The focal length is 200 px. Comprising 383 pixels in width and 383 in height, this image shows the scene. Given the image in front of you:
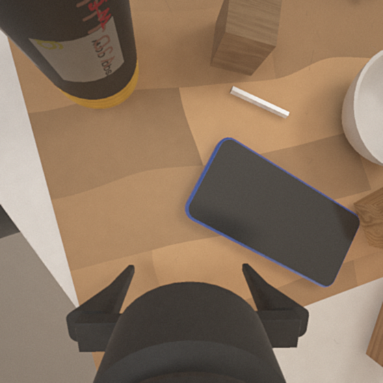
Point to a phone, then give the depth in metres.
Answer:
[272, 213], 0.157 metres

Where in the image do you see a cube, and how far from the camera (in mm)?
[244, 34], 123 mm

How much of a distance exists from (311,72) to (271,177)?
99 mm

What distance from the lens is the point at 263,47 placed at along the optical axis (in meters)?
0.129

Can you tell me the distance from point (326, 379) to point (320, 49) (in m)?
0.292

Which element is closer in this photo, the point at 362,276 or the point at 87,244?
the point at 87,244

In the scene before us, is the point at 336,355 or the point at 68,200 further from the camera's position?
the point at 336,355

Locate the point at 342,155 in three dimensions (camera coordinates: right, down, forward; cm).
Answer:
(13.4, -3.2, 17.7)

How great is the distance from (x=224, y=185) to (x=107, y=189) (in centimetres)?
8.5

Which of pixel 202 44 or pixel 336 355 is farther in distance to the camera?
pixel 336 355

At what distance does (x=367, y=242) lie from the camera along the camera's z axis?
0.183 metres

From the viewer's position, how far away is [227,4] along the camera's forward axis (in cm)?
12.4

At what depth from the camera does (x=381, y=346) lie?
177mm

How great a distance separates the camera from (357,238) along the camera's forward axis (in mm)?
181

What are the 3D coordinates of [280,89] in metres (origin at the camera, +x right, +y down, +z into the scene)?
(0.074, -0.084, 0.165)

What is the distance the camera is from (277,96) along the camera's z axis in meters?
0.165

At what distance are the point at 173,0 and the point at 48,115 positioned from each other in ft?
0.409

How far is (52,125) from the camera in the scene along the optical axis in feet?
0.445

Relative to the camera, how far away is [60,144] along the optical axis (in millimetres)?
137
